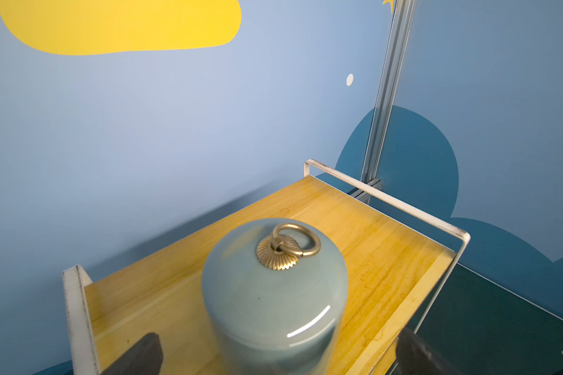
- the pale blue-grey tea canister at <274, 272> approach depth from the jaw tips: 22 mm
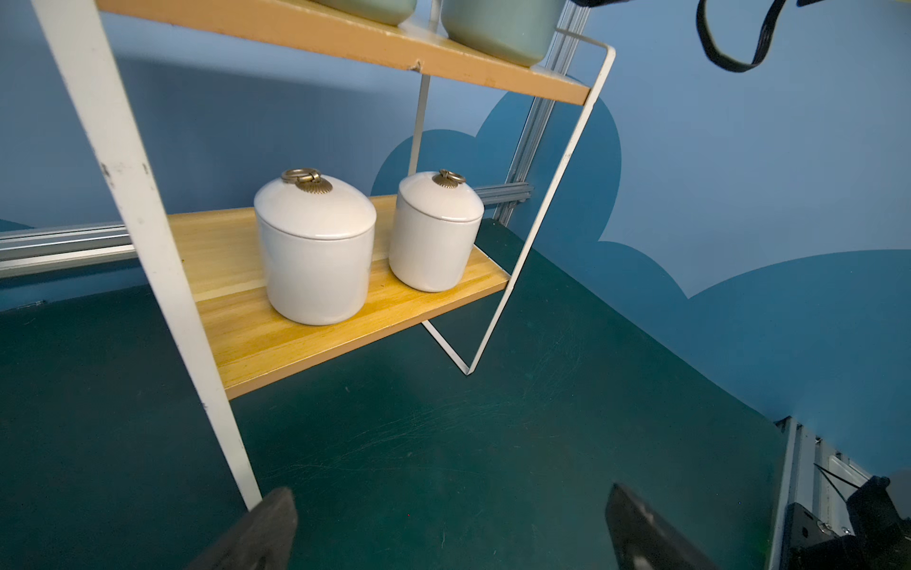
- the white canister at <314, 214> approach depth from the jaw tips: 129 mm
